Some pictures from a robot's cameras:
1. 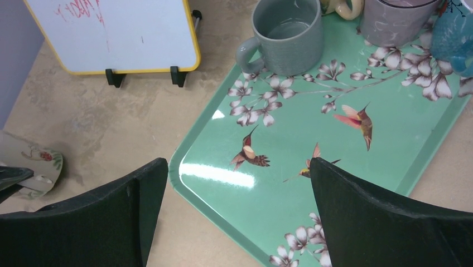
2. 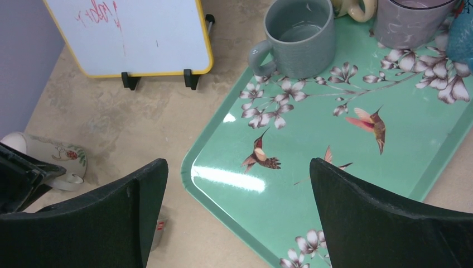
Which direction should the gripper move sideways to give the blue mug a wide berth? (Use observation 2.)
left
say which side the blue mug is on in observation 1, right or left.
right
